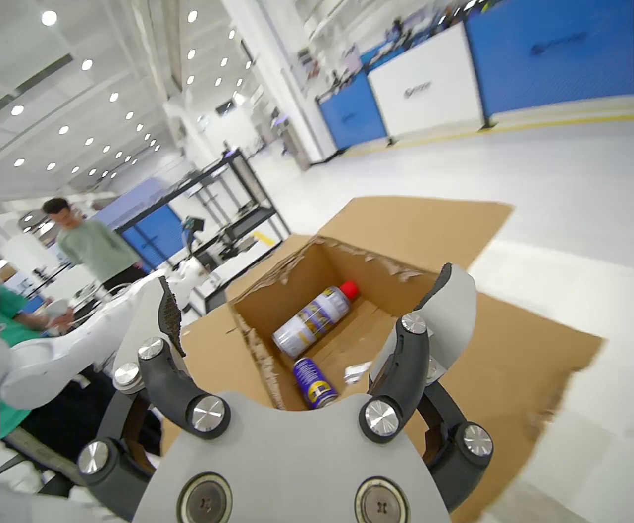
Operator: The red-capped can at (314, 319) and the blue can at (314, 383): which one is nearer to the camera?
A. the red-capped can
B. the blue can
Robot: B
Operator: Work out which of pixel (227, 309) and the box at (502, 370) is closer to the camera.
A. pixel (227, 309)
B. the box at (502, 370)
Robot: B
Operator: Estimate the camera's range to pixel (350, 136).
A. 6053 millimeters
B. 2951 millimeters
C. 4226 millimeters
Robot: C
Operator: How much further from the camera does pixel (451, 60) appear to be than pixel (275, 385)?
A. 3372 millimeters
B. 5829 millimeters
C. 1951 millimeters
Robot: C
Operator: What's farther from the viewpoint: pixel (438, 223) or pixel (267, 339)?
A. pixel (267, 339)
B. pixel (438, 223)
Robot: A
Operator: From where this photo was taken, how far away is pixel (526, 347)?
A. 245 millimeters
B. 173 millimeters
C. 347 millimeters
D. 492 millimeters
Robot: B
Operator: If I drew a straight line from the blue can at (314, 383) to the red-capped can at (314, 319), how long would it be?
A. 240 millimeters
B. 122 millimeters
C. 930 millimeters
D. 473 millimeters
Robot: B
